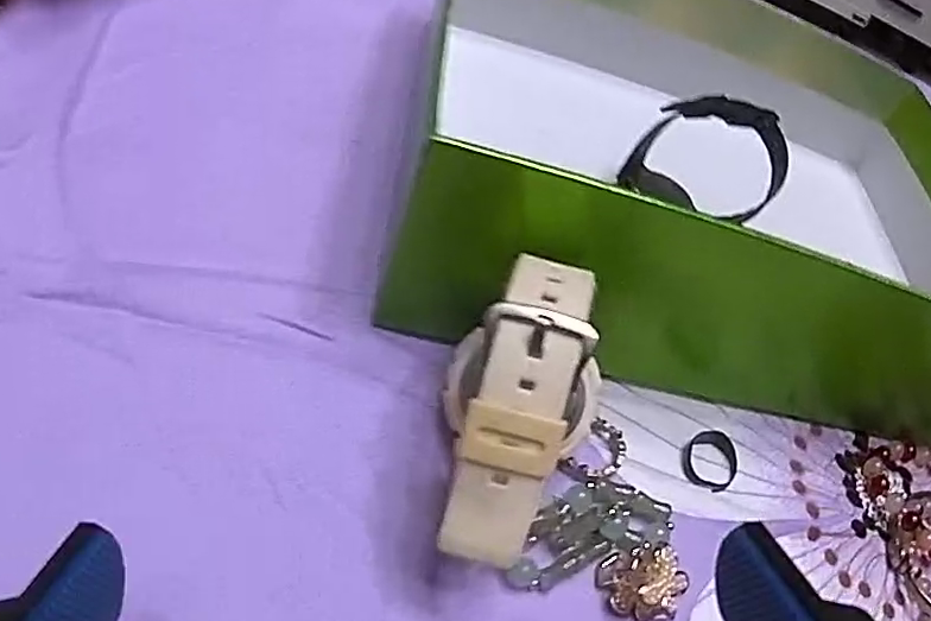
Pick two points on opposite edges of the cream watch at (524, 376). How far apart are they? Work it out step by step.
Physical span ≈ 7.3 cm
Edge pixels: (475, 563), (555, 260)
Apparent span = √((555 - 475)² + (563 - 260)²) = 313 px
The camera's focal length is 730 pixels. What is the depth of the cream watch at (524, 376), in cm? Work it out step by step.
Distance = focal length · physical span / apparent span = 730 · 7.3 / 313 = 17.0 cm
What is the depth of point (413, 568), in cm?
18.0
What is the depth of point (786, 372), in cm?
22.3
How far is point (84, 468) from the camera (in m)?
0.174
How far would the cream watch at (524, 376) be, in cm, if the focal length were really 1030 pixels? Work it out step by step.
Distance = focal length · physical span / apparent span = 1030 · 7.3 / 313 = 24.0 cm
